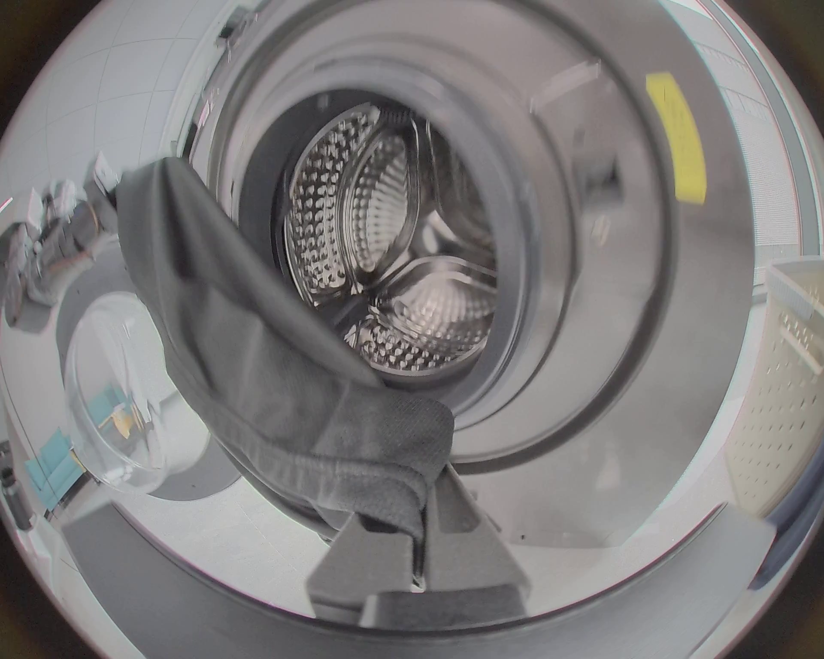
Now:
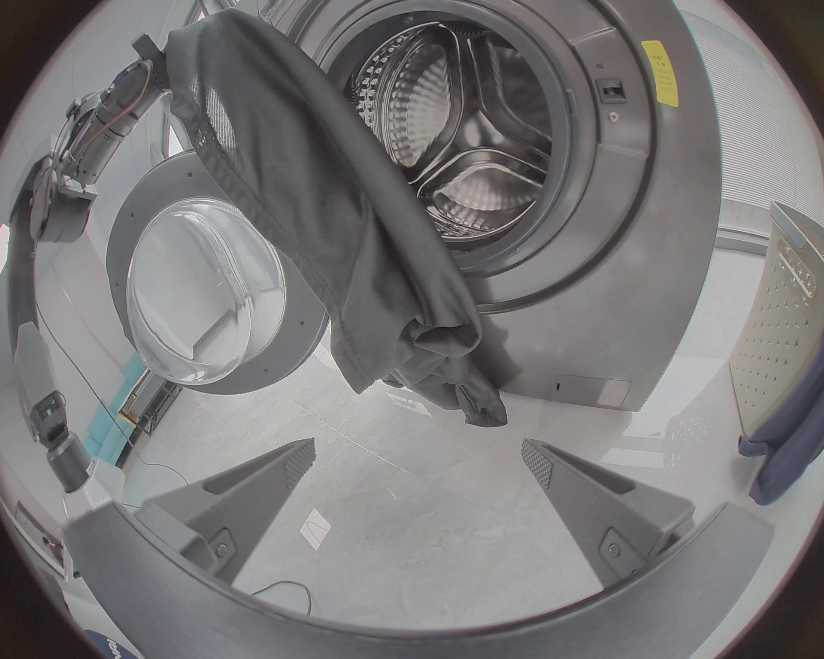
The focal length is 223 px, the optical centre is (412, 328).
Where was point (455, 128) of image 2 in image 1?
[411, 233]
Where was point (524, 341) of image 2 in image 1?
[477, 498]
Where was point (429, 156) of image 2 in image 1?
[386, 261]
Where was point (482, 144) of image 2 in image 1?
[439, 251]
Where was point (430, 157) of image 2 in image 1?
[387, 263]
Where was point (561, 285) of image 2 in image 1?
[516, 456]
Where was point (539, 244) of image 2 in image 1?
[484, 414]
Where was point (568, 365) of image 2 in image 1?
[533, 519]
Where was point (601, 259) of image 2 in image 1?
[570, 433]
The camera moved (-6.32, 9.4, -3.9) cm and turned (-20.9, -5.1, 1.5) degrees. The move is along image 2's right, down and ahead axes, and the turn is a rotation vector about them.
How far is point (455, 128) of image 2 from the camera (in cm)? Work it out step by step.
Same point in image 1: (411, 233)
Lens distortion: too large to triangulate
Depth by eye ≈ 35.7 cm
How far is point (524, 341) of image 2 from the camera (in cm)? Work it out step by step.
Same point in image 1: (477, 498)
Lens distortion: too large to triangulate
Depth by eye ≈ 31.5 cm
